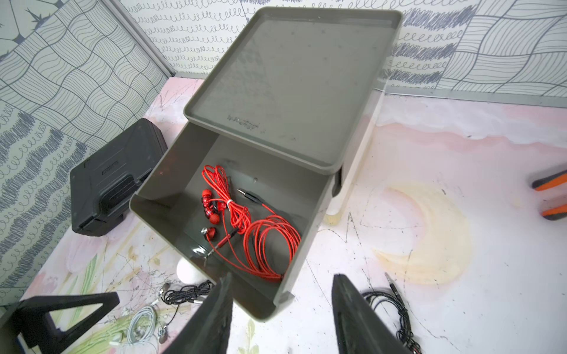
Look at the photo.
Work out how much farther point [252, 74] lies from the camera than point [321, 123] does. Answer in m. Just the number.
0.061
